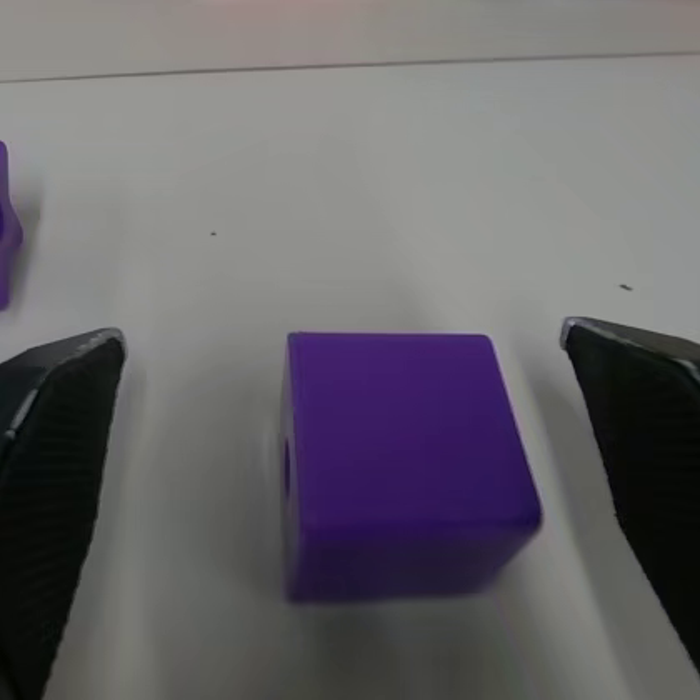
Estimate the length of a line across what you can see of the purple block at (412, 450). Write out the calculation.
Actual span ≈ 3.8 cm
Edges: (412, 334), (412, 597)
Span in pixels = 597 - 334 = 263 px
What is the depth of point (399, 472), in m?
0.08
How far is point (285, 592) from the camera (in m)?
0.10
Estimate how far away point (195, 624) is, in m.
0.09
